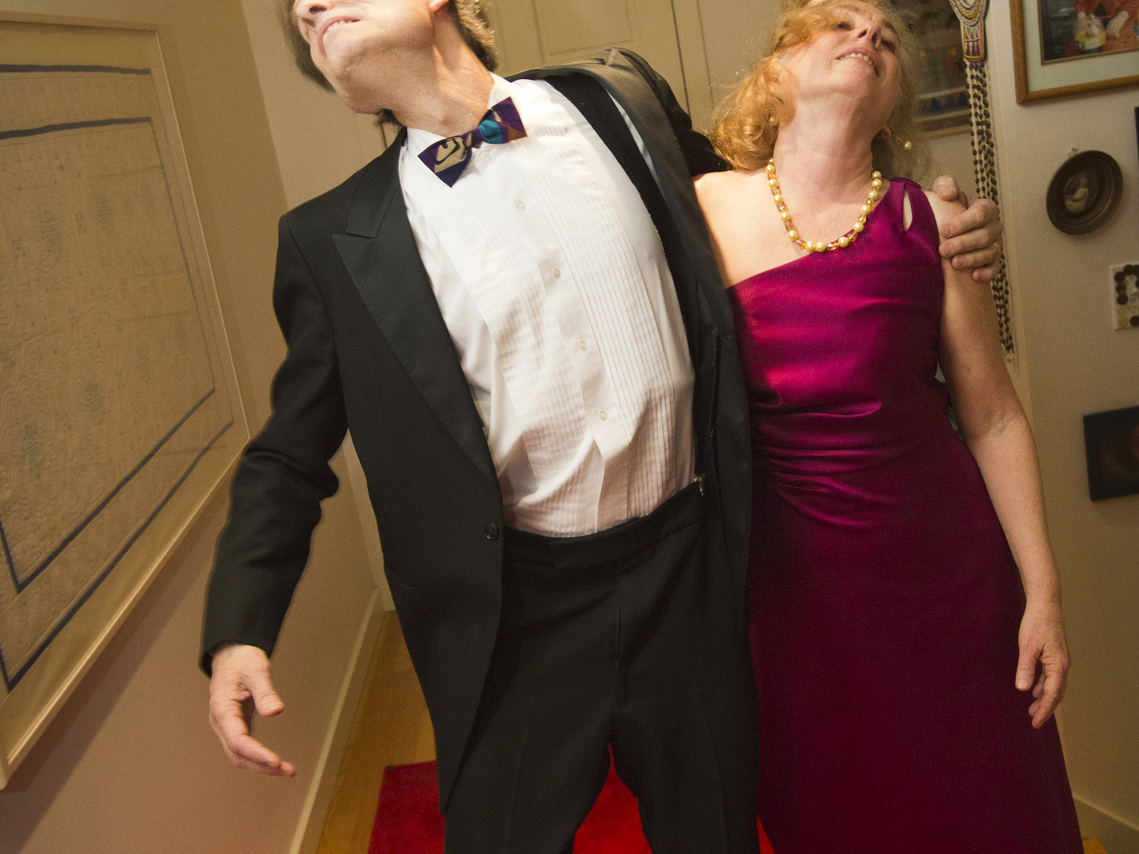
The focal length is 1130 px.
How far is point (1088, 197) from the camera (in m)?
2.018
